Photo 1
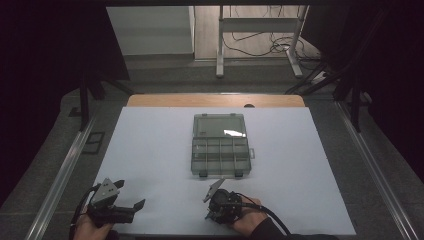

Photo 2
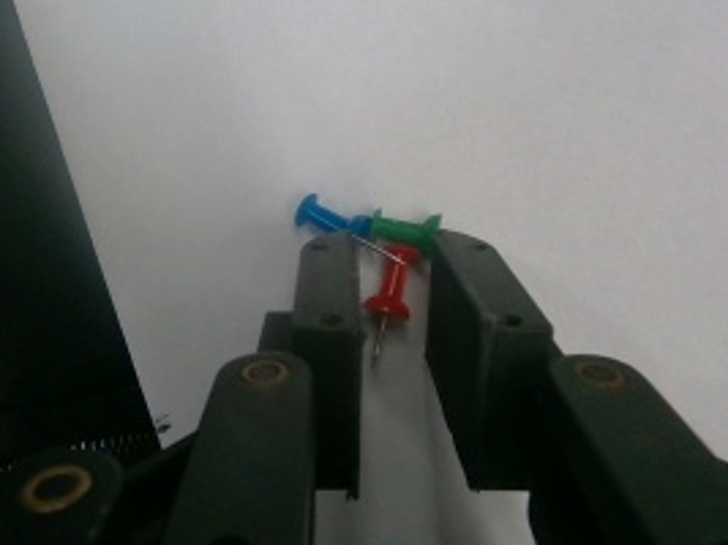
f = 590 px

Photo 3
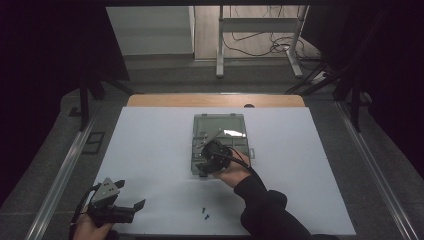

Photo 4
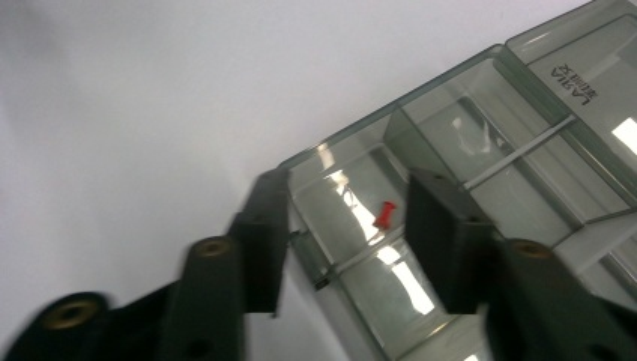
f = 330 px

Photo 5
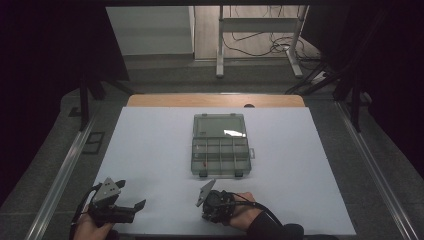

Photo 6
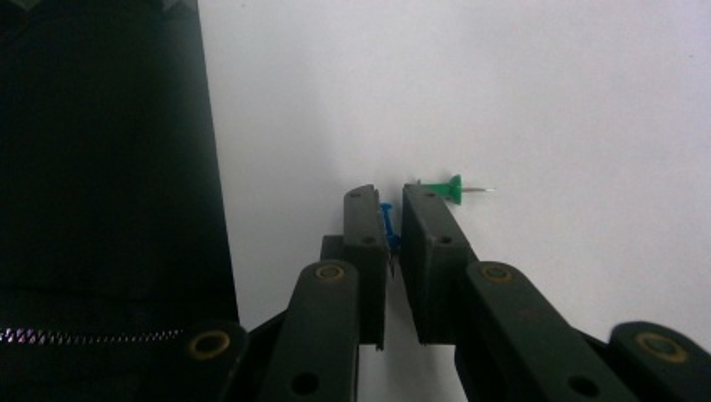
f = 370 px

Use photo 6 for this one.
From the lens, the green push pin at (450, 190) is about 112 mm away.
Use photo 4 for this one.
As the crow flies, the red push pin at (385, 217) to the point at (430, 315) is 51 mm.
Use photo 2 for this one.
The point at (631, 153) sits 116 mm from the camera.
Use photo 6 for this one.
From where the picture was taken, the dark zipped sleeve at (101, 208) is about 134 mm away.
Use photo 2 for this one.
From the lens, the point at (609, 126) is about 116 mm away.
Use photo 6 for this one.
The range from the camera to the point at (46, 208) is 131 mm.
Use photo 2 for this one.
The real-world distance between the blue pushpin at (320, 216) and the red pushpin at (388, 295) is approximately 21 mm.
